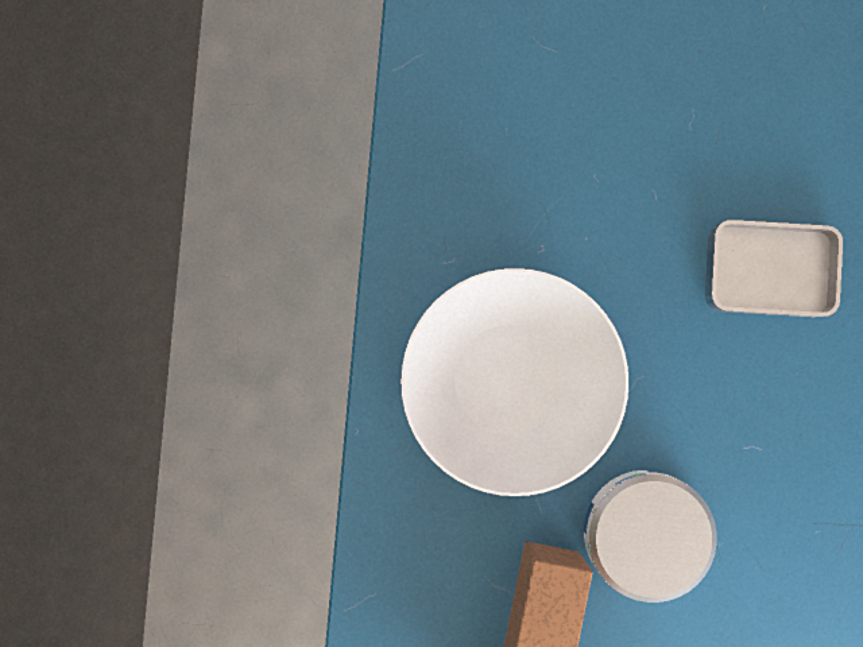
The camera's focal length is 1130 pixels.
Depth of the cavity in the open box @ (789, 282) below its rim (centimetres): 1.7
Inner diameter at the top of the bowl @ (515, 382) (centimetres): 14.3
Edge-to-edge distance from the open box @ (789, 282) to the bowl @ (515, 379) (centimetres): 8.0
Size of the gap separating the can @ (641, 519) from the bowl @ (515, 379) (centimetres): 3.0
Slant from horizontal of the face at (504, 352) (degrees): 0
